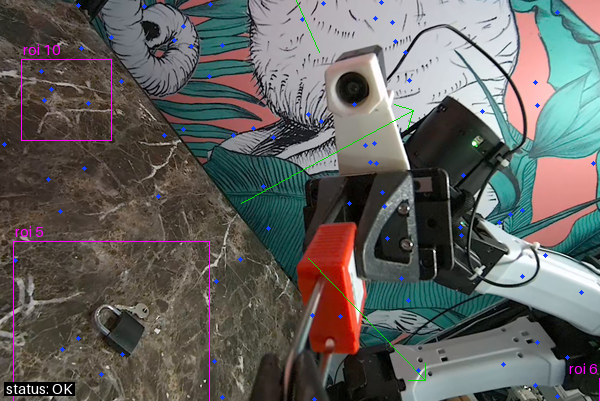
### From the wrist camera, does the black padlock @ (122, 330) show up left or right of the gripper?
Left.

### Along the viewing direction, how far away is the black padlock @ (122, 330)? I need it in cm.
32.0 cm.

